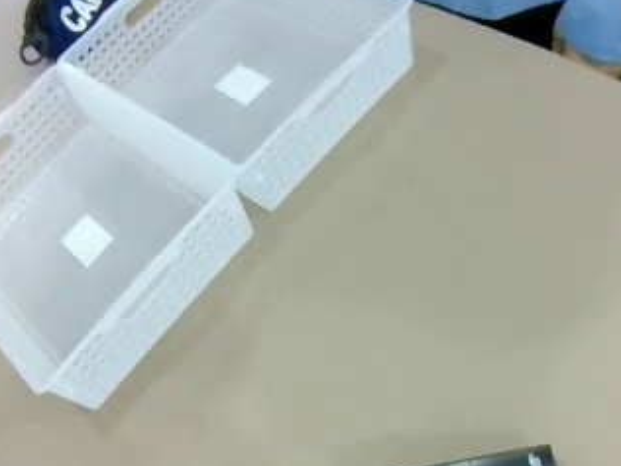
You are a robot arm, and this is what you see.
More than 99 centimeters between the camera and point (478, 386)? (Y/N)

N

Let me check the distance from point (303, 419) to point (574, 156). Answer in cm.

Just about 28.9 centimeters.

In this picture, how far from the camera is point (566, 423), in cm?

The depth is 42.6 centimeters.

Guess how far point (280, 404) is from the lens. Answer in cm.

Approximately 49.3 centimeters.

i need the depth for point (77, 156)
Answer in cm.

Roughly 69.5 centimeters.

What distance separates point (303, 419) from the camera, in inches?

Close to 19.0 inches.

